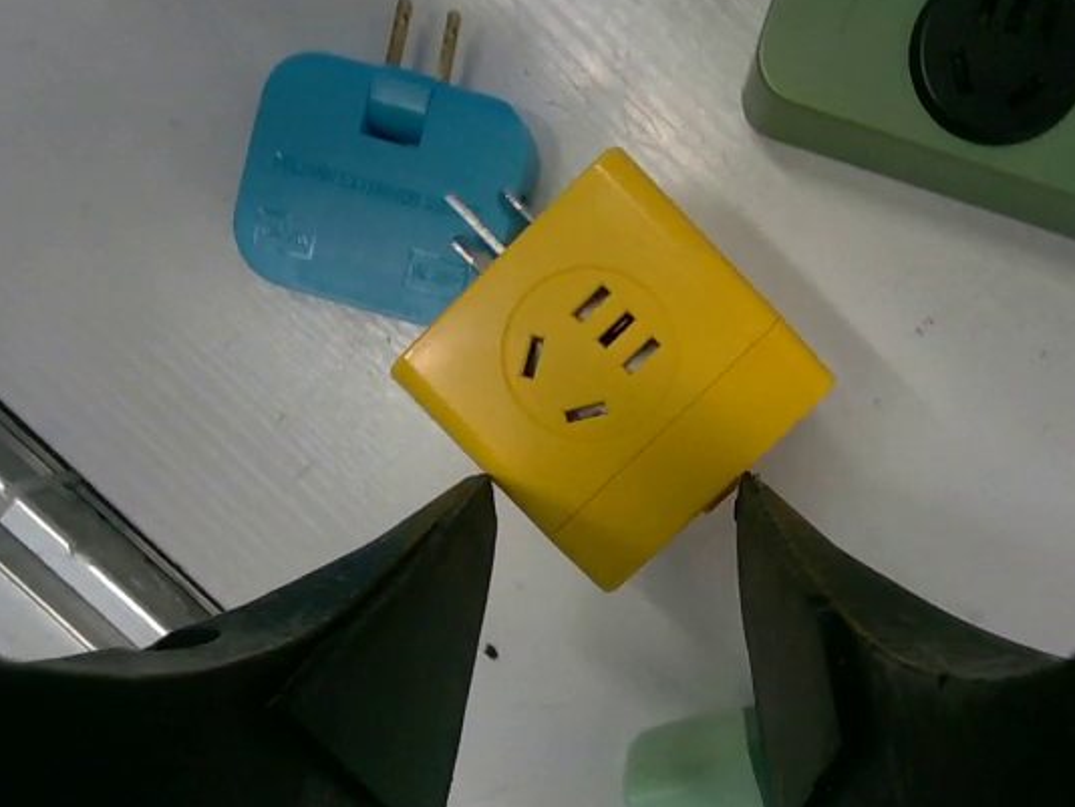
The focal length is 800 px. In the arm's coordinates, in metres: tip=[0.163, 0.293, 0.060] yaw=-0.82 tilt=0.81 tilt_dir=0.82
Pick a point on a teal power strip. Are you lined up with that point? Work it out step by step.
Teal power strip: pixel (1073, 97)
Going straight down, the gripper lands at: (611, 498)
Error right in the picture ≈ 0.092 m
Error up in the picture ≈ 0.078 m
Picture right, in the arm's axes = (cos(yaw), sin(yaw)) = (cos(-0.82), sin(-0.82)) = (0.682, -0.731)
Picture up, in the arm's axes = (-sin(yaw), cos(yaw)) = (0.731, 0.682)
Move = error right · picture right + error up · picture up = 0.092 · (0.682, -0.731) + 0.078 · (0.731, 0.682) = (0.120, -0.014) m
Target = tip + move = (0.163, 0.293) + (0.120, -0.014) = (0.283, 0.279) m
Distance to move = √(0.120² + (-0.014)²) = 0.121 m
Lined up (within 0.02 m)? 0.121 ≥ 0.02, so no
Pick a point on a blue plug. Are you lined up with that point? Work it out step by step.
Blue plug: pixel (363, 147)
Going straight down, the gripper lands at: (611, 498)
Error right in the picture ≈ -0.062 m
Error up in the picture ≈ 0.074 m
Picture right, in the arm's axes = (cos(yaw), sin(yaw)) = (cos(-0.82), sin(-0.82)) = (0.682, -0.731)
Picture up, in the arm's axes = (-sin(yaw), cos(yaw)) = (0.731, 0.682)
Move = error right · picture right + error up · picture up = -0.062 · (0.682, -0.731) + 0.074 · (0.731, 0.682) = (0.012, 0.096) m
Target = tip + move = (0.163, 0.293) + (0.012, 0.096) = (0.175, 0.389) m
Distance to move = √(0.012² + 0.096²) = 0.097 m
Lined up (within 0.02 m)? 0.097 ≥ 0.02, so no
